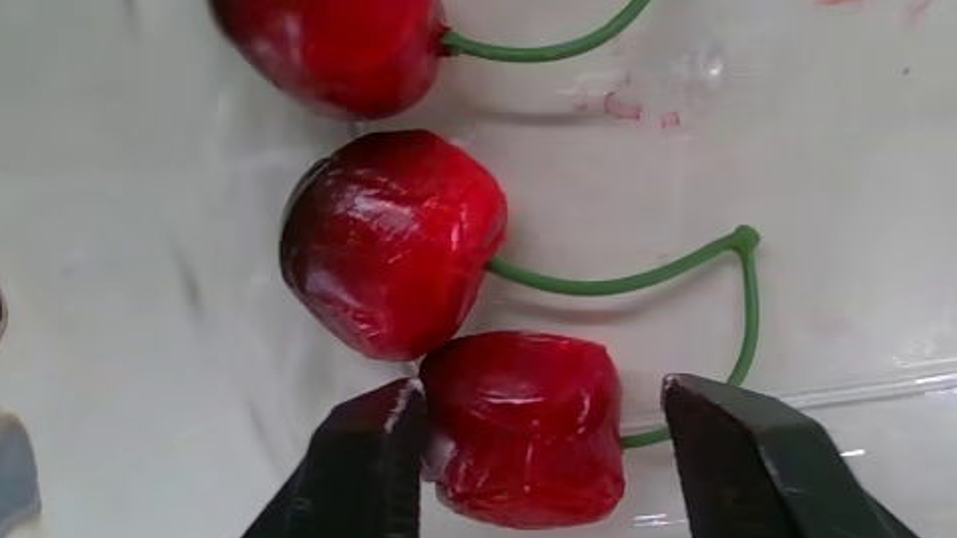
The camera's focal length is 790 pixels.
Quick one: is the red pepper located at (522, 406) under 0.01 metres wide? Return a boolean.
False
